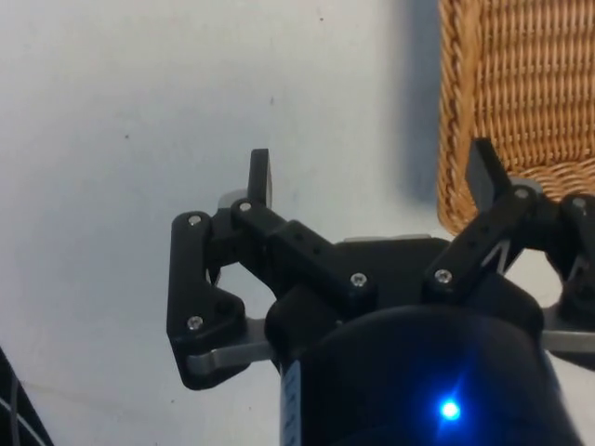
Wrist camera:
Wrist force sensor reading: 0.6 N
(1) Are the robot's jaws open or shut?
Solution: Open
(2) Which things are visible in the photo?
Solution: The photo shows a black gripper with a lit blue light, part of a woven wicker basket, a pale speckled surface and a dark object at the lower left edge.
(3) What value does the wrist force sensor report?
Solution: The wrist force sensor reports 0.6 N.
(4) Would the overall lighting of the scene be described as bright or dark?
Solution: Bright
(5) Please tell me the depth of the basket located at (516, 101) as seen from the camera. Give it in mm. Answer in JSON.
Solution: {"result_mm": 406}
